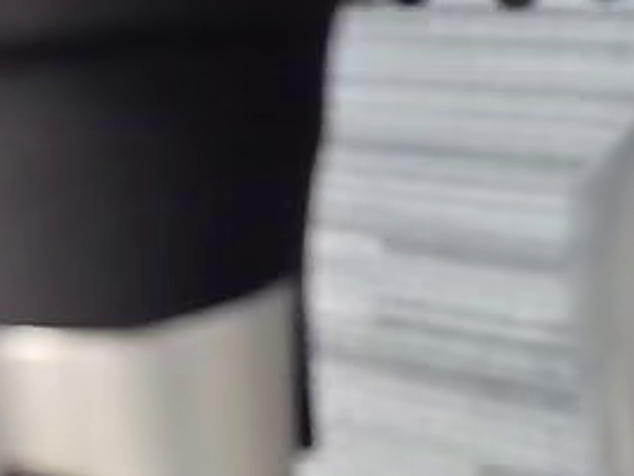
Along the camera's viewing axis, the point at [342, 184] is 63.2 centimeters out.
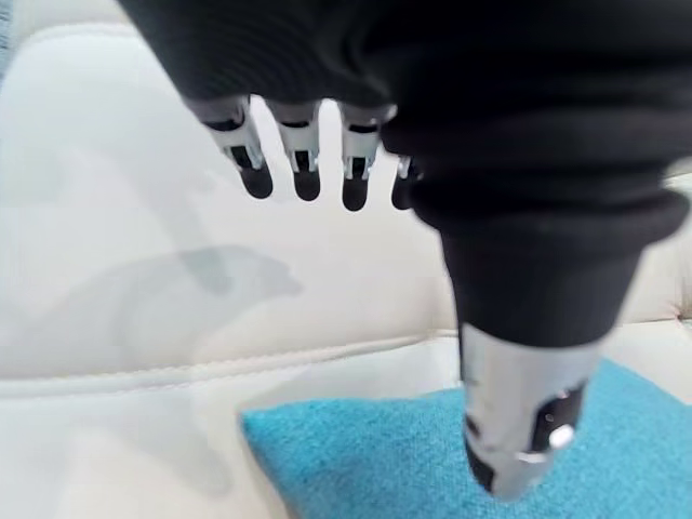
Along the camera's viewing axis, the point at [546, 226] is 4.4 centimeters out.
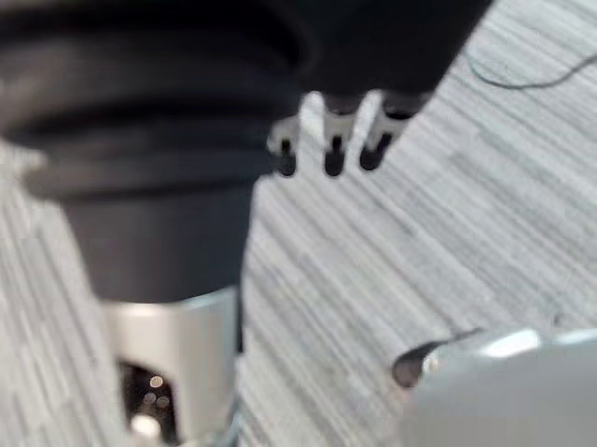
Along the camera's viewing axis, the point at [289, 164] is 12.7 centimeters out.
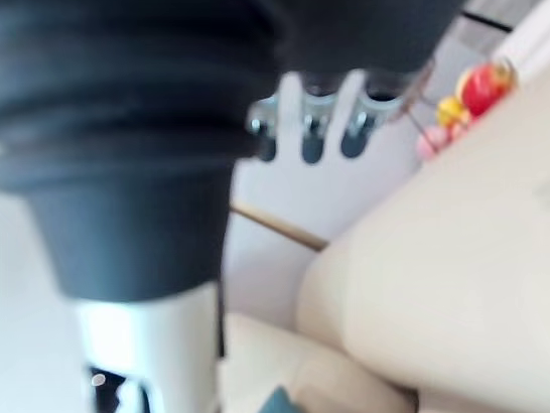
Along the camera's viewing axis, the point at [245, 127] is 7.6 centimeters out.
